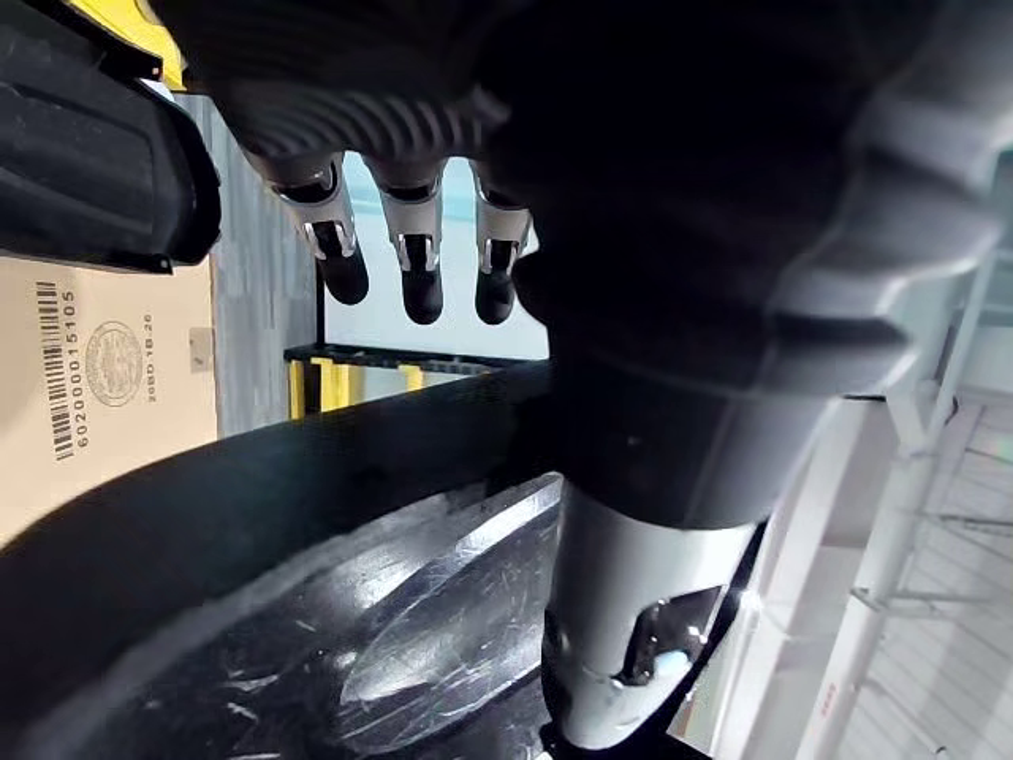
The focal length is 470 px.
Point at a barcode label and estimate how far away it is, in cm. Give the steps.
Pixel: (54, 371)
Edges: (44, 283), (65, 457)
Size in the image = √((65 − 44)² + (457 − 283)²) = 175 px
Real size ≈ 11.9 cm
Distance = focal length × real size ÷ size in the image = 470 × 11.9 ÷ 175 = 32.0 cm
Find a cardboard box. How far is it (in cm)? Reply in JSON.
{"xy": [106, 379], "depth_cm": 36.3}
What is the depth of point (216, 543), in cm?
6.4
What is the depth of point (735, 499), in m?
0.069
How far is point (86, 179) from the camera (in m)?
0.308
